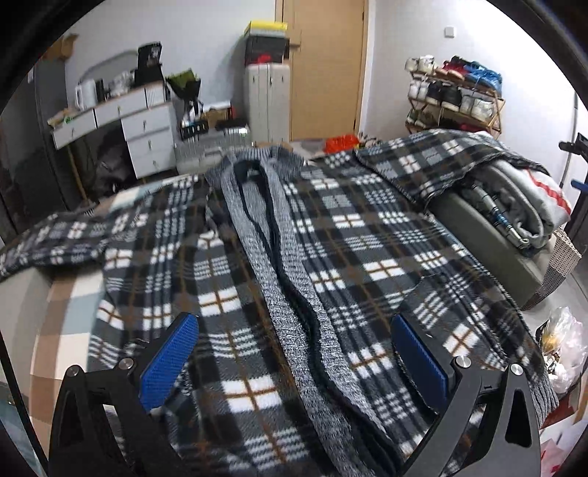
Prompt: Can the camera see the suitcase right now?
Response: Yes.

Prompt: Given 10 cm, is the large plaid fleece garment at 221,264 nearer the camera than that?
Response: No.

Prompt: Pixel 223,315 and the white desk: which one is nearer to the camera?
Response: Pixel 223,315.

